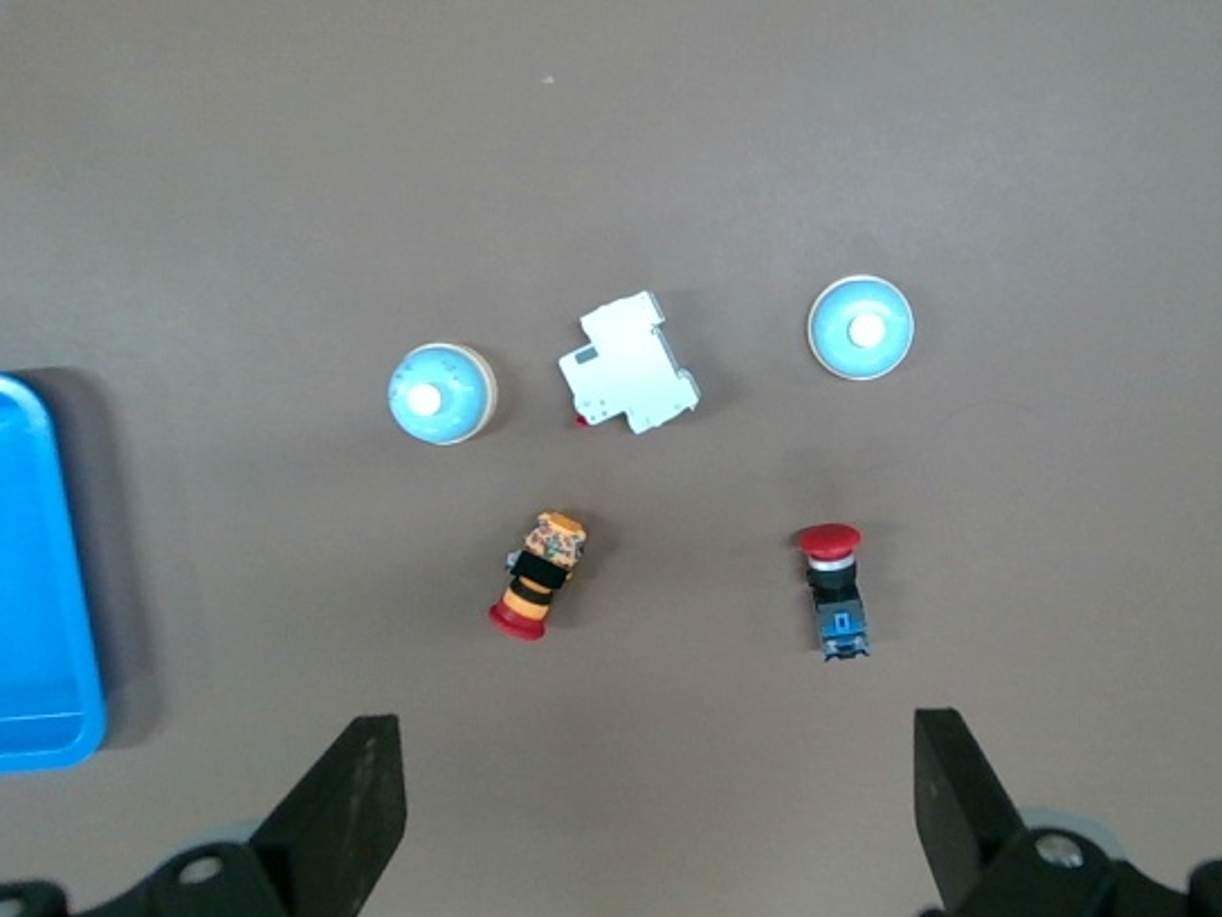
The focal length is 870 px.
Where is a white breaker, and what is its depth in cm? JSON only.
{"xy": [630, 365], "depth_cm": 51.4}
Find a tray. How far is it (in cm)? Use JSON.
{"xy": [37, 722], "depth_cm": 58.5}
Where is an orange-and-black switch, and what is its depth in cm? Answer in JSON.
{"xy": [537, 574], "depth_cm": 54.0}
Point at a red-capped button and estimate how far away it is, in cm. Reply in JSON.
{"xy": [834, 587], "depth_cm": 53.1}
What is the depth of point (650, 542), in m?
0.563
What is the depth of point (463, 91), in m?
0.531
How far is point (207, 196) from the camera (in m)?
0.545
